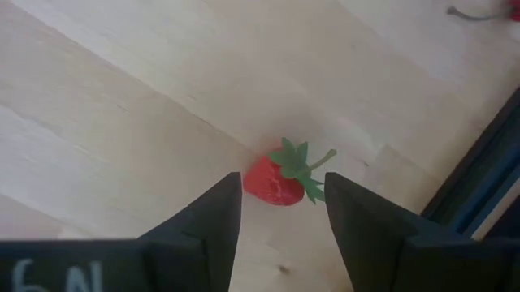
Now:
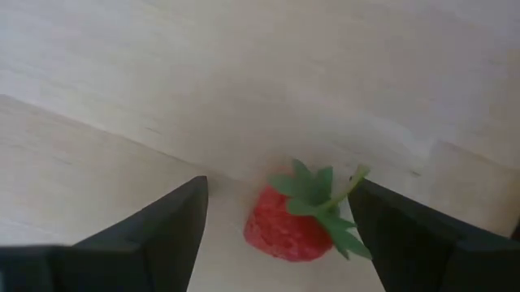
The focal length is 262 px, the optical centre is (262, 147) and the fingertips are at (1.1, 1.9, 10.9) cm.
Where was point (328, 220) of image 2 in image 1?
[304, 179]
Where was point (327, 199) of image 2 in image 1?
[304, 166]
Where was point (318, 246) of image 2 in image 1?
[297, 194]
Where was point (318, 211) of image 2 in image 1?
[298, 174]
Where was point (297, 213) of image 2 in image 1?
[286, 177]
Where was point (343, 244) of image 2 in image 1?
[312, 194]
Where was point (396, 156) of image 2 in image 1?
[355, 149]
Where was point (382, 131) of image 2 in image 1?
[349, 129]
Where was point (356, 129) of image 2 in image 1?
[331, 123]
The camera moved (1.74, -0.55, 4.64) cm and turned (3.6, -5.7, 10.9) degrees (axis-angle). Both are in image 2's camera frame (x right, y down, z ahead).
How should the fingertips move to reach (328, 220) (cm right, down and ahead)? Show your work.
Match in image 1: (304, 179)
Lens distortion: small
Corrected for the turn = (304, 179) rotated by (-3.6, 5.7, -10.9) degrees = (339, 185)
Parallax in y = 185 - 220 = -35 px
Pixels from centre = 185 - 147 = 38 px
Depth = (focal length * move down - pixels from centre * move ahead) / parallax = (262 * (-0.55) - 38 * 4.64) / (-35) = (-144.1 - 176.32) / (-35) = -320.42 / (-35) = 9.2 cm
Right of the camera = (x - centre x) * depth / focal length = (328 - 262) * 9.2 / 262 = 2.3 cm
Down from the camera = (y - centre y) * depth / focal length = (220 - 147) * 9.2 / 262 = 2.6 cm
From the fingertips = (right, down, depth) - fingertips = (2.3, 2.6, 9.2) - (1.1, 1.9, 10.9) = (1.2, 0.7, -1.7) cm
Between the fingers? yes
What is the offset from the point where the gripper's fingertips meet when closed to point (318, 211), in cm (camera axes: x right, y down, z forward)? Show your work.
Match in image 1: (298, 174)
Lens distortion: small
Corrected for the turn = (298, 174) rotated by (-3.6, 5.7, -10.9) degrees = (331, 181)
Parallax in y = 181 - 211 = -30 px
Pixels from centre = 181 - 147 = 34 px
Depth = (focal length * move down - pixels from centre * move ahead) / parallax = (262 * (-0.55) - 34 * 4.64) / (-30) = (-144.1 - 157.76) / (-30) = -301.86 / (-30) = 10.1 cm
Right of the camera = (x - centre x) * depth / focal length = (318 - 262) * 10.1 / 262 = 2.2 cm
Down from the camera = (y - centre y) * depth / focal length = (211 - 147) * 10.1 / 262 = 2.5 cm
From the fingertips = (right, down, depth) - fingertips = (2.2, 2.5, 10.1) - (1.1, 1.9, 10.9) = (1.1, 0.6, -0.8) cm
Between the fingers? yes
